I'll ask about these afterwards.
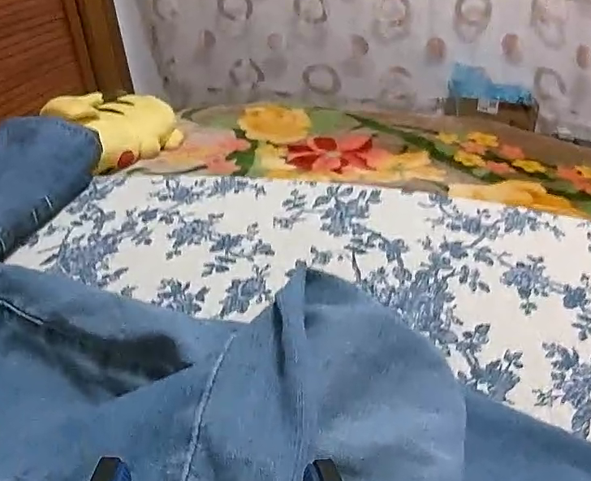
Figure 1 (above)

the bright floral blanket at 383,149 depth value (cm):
125.9
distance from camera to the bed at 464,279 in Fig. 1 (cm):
30.7
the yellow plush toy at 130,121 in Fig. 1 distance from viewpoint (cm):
114.4
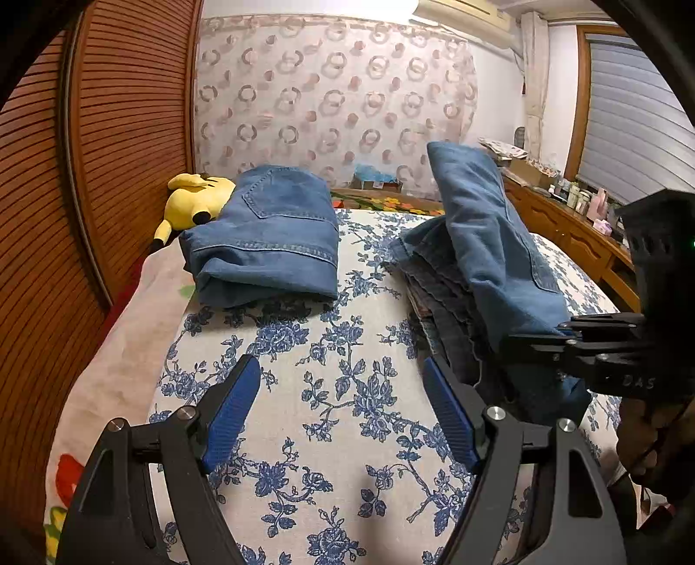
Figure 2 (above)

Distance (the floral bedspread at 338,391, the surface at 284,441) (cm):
5.0
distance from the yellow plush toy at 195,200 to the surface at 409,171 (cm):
167.0
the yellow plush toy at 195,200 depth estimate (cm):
74.6
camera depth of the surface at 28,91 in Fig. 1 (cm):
106.5
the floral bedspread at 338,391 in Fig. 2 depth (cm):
17.2
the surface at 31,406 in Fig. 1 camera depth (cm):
22.4
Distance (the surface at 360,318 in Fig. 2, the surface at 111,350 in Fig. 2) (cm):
55.4
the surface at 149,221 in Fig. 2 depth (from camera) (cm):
68.8
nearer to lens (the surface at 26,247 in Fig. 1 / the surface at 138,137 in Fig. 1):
surface at 26,247 in Fig. 1
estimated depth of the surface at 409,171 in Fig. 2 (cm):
190.7
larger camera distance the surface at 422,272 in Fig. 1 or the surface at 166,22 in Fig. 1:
surface at 166,22 in Fig. 1
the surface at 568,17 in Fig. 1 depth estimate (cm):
157.9
